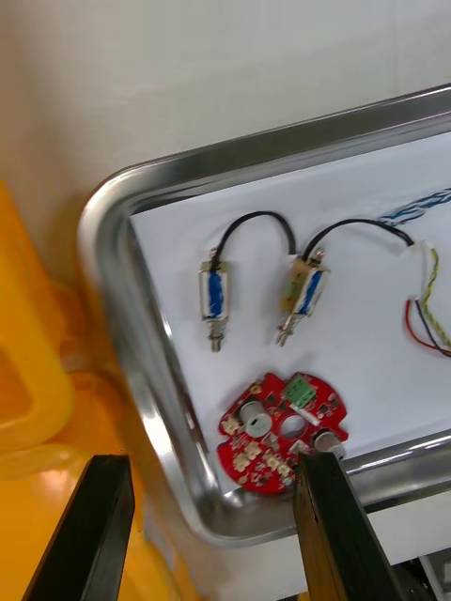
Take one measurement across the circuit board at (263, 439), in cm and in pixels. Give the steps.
Actual span ≈ 8.8 cm
Opposite edges: (226, 471), (330, 386)
Span in the image = √((330 - 226)² + (471 - 386)²) = 134 px
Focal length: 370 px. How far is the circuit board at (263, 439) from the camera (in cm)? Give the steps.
Depth = focal length × actual span / span in the image = 370 × 8.8 / 134 = 24.3 cm
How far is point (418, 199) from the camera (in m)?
0.20
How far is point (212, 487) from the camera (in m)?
0.26
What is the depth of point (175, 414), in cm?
22.2
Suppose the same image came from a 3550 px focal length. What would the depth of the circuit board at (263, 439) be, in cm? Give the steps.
Depth = focal length × actual span / span in the image = 3550 × 8.8 / 134 = 233.1 cm
